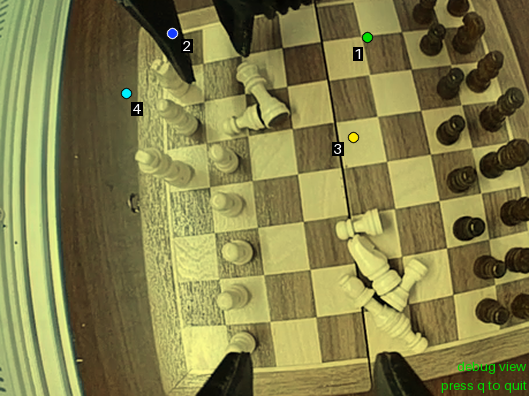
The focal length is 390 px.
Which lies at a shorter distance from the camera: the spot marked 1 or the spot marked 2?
the spot marked 2

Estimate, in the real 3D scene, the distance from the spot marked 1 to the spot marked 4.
approximately 20.1 cm

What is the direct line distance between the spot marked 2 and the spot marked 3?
approximately 12.9 cm

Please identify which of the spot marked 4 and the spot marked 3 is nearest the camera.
the spot marked 3

